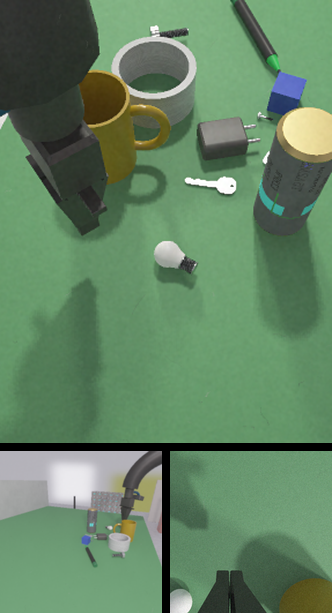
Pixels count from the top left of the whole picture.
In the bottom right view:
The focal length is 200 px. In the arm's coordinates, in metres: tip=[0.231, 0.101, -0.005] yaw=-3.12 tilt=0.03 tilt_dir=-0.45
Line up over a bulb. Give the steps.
Bulb: at (173, 604)
Spot straight below the gripper: (229, 549)
Error right in the image ~ -0.051 m
Error up in the image ~ -0.046 m
Image right, in the arm's axes = (cos(yaw), sin(yaw)) = (cos(-3.12), sin(-3.12)) = (-1.000, -0.022)
Image up, in the arm's axes = (-sin(yaw), cos(yaw)) = (0.022, -1.000)
Move = error right * image right + error up * image up = -0.051 * (-1.000, -0.022) + (-0.046) * (0.022, -1.000) = (0.050, 0.047) m
Target = tip + move = (0.231, 0.101) + (0.050, 0.047) = (0.281, 0.148) m
Length of the move = sqrt(0.050**2 + 0.047**2) = 0.069 m
Already lined up (within 0.02 m)? 0.069 >= 0.02, so no
